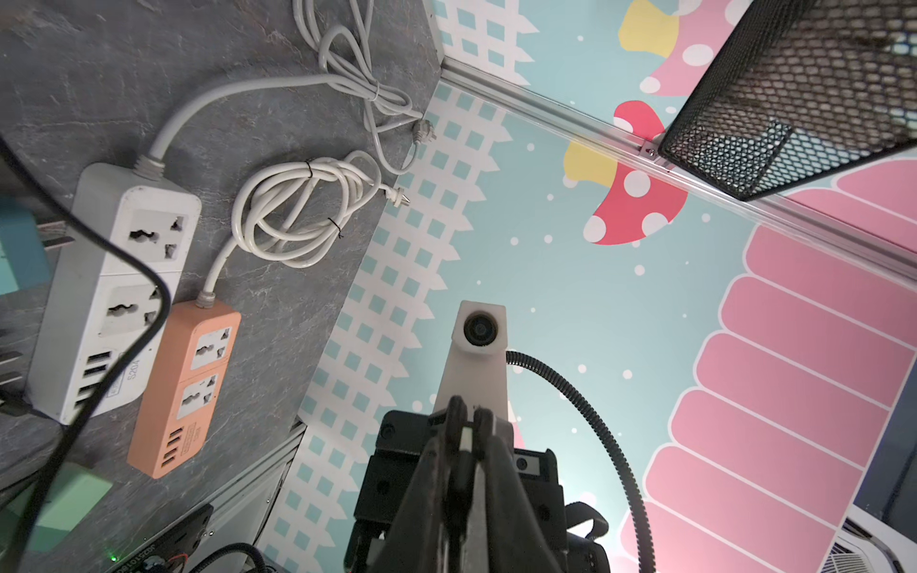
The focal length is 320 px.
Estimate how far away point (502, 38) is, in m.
0.508
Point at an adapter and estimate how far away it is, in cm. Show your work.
Location: (198, 333)
Edge pixels: (156, 478), (207, 308)
Span in pixels = sqrt((207 - 156)^2 + (478 - 308)^2) = 177 px
Actual span: about 16.0 cm
Distance = focal length * actual span / span in pixels = 320 * 16.0 / 177 = 28.9 cm
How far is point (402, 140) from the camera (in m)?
0.545
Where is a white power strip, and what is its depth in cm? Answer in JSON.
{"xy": [103, 301], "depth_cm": 19.8}
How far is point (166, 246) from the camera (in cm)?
22.6
